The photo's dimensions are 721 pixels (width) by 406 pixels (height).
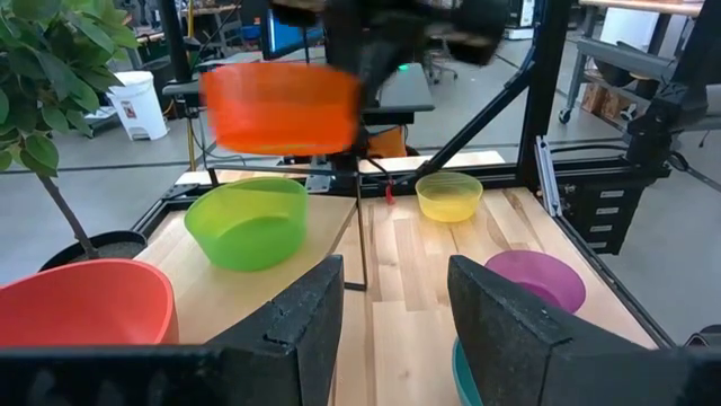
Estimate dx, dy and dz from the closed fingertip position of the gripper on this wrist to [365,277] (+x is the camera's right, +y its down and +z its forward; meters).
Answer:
(-0.007, 0.084, 0.421)

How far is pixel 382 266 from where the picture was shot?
1.823 feet

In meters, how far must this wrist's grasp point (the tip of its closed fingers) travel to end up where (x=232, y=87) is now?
0.175

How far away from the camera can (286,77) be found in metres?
0.226

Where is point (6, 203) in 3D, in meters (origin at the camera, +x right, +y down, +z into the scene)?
(-2.664, -0.024, 2.694)

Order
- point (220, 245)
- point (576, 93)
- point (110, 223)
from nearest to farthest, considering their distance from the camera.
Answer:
point (220, 245)
point (110, 223)
point (576, 93)

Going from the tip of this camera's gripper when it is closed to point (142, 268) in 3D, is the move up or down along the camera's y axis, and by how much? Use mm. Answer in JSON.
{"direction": "down", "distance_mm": 23}

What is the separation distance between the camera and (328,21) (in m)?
0.267

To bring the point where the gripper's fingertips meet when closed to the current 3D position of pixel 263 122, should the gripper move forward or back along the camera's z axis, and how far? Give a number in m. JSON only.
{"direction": "forward", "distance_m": 0.120}

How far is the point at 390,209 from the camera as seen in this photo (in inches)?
27.38

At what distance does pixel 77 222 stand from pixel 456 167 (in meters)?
0.648

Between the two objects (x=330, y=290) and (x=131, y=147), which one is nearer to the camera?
(x=330, y=290)

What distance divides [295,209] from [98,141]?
14.162ft

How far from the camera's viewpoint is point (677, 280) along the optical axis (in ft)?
5.351

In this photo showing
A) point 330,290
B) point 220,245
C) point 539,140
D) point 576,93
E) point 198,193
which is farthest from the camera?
point 576,93

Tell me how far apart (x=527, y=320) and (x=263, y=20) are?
0.932 m

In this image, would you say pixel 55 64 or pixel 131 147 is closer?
pixel 55 64

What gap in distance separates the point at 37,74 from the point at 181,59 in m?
0.910

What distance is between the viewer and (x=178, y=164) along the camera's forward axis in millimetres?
3102

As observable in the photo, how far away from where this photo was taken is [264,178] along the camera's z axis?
0.402 metres

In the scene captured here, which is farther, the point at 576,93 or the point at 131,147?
the point at 131,147

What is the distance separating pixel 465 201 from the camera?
639 mm

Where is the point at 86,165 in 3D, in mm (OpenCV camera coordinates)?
(-2486, -372, 3235)

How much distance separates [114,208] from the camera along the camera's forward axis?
2.543m

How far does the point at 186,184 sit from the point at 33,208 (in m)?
2.712

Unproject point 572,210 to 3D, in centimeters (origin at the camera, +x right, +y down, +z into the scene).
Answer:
(42.8, 0.7, 74.2)

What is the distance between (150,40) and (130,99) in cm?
173.8
